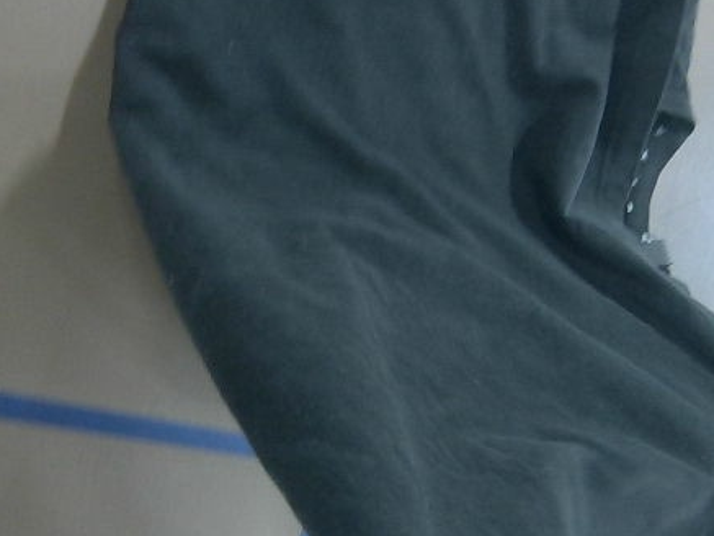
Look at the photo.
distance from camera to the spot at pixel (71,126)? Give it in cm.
27.9 centimeters.
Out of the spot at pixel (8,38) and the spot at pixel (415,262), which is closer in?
The spot at pixel (8,38).
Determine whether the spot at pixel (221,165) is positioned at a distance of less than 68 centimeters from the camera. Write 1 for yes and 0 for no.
1
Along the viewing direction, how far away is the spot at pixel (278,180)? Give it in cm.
31.3 centimeters.
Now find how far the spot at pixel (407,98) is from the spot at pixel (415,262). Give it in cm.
7.5 centimeters.
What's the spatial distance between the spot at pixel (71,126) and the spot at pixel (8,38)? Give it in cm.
3.4 centimeters.
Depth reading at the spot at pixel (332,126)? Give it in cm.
32.7 centimeters.
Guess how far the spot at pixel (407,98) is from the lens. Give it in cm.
35.3 centimeters.
